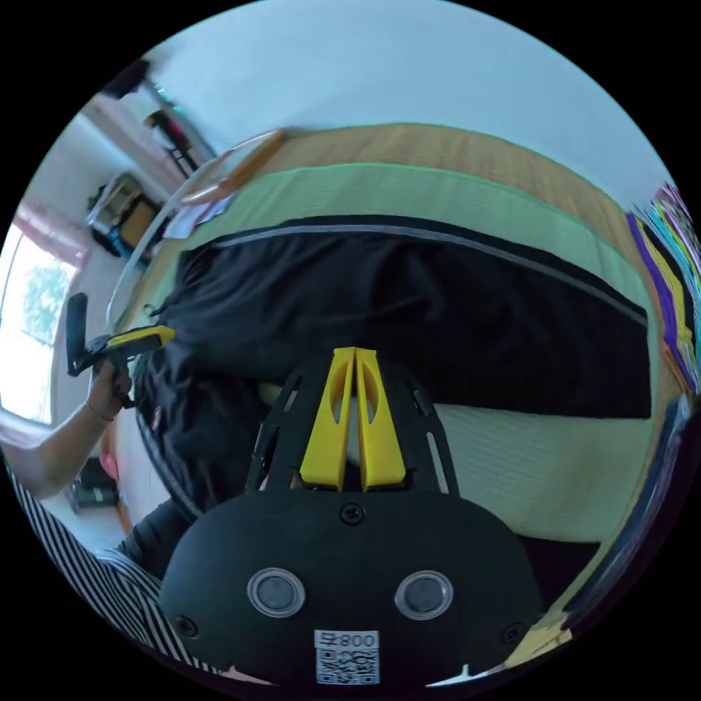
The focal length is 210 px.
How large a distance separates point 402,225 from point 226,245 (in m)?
0.405

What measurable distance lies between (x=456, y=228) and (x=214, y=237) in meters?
0.616

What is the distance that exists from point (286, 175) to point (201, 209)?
41.4 cm

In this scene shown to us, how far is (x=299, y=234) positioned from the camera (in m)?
0.344

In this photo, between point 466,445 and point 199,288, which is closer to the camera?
point 466,445

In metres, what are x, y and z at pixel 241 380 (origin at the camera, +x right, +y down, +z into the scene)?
(-0.182, 0.037, 0.303)

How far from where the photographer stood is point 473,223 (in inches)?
10.30

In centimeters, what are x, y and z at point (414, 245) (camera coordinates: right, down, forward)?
(9.0, -16.7, 27.7)

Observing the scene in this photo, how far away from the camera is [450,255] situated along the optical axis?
25.9cm

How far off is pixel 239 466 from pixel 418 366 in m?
0.298

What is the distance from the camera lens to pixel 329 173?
1.251 ft

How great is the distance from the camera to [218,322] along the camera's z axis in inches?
13.34

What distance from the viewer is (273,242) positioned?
1.164ft

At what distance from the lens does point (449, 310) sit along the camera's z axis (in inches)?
9.63

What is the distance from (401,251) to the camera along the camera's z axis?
280 millimetres

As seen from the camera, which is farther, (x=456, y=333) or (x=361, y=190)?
(x=361, y=190)

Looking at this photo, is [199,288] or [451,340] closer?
[451,340]

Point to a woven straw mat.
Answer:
(467, 158)
